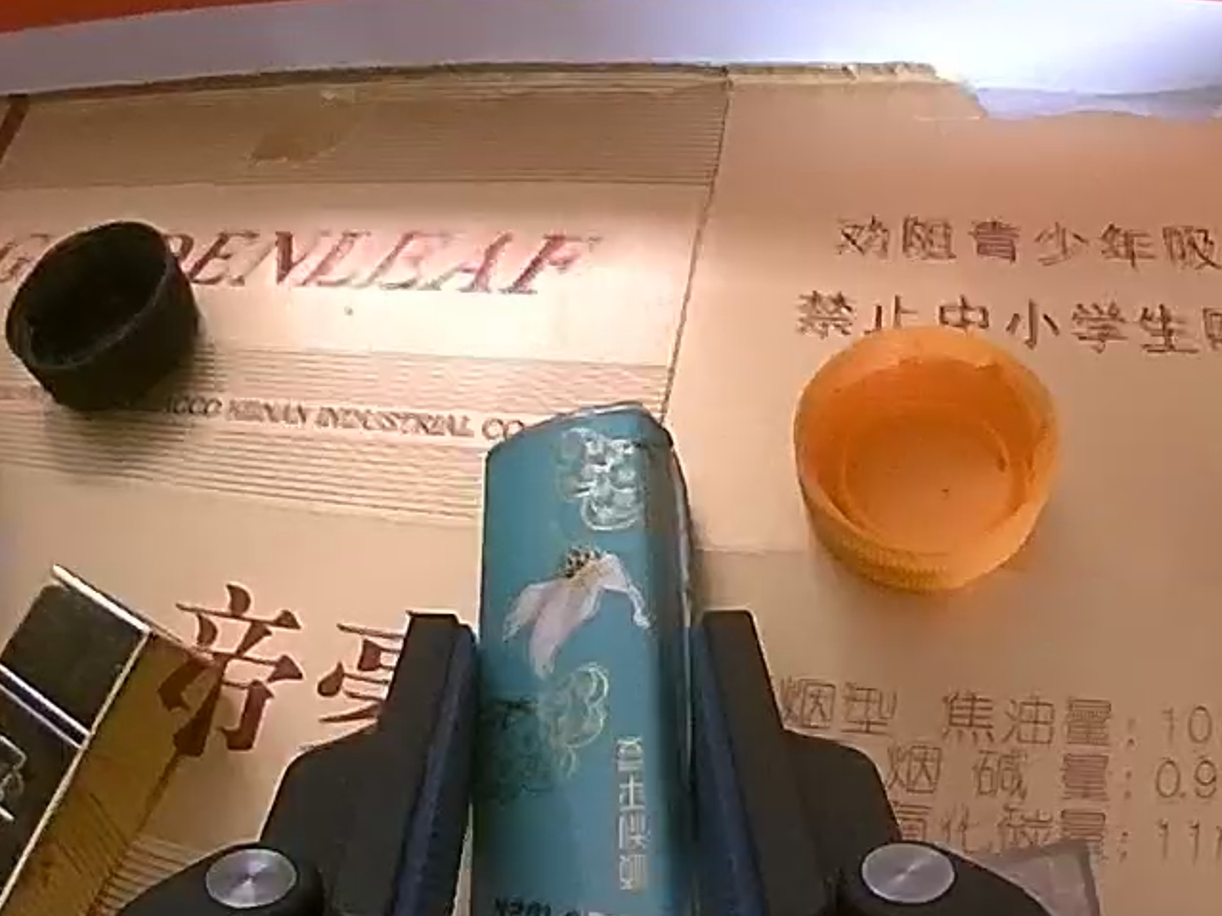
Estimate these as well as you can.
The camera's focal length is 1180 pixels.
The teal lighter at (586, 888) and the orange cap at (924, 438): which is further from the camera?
The orange cap
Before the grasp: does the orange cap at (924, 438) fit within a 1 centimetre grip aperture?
Nope
